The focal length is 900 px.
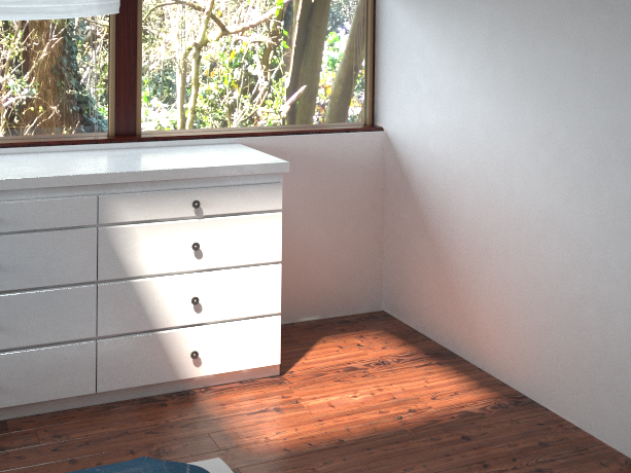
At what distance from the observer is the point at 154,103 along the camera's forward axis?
4.10m

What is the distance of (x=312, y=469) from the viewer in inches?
124

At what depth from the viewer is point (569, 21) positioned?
3234 mm

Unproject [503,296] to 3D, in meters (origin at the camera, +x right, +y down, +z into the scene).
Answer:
(0.76, 0.23, 3.81)

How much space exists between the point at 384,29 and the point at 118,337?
6.51ft

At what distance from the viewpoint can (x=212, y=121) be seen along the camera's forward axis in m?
4.24

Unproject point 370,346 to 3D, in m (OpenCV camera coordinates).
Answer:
(0.24, 0.47, 4.25)

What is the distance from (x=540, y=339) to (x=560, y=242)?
0.41 meters

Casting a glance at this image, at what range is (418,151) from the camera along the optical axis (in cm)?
427

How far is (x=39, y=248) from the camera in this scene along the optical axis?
10.9 ft

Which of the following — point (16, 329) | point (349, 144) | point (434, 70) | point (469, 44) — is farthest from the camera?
point (349, 144)

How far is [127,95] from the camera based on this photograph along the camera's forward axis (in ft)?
13.2

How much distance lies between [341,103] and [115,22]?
1.22 m

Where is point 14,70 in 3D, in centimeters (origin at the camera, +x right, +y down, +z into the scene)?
(-130, -70, 379)

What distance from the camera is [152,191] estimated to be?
3.45m

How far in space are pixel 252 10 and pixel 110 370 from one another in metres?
1.76

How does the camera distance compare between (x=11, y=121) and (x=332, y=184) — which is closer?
(x=11, y=121)

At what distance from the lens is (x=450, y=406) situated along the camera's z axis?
3.65 metres

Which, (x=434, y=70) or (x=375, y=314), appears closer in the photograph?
(x=434, y=70)

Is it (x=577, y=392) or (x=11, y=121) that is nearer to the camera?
(x=577, y=392)

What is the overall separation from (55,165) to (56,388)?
2.68 ft

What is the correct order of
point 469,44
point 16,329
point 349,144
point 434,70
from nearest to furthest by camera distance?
point 16,329, point 469,44, point 434,70, point 349,144

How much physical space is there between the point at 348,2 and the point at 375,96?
0.50m
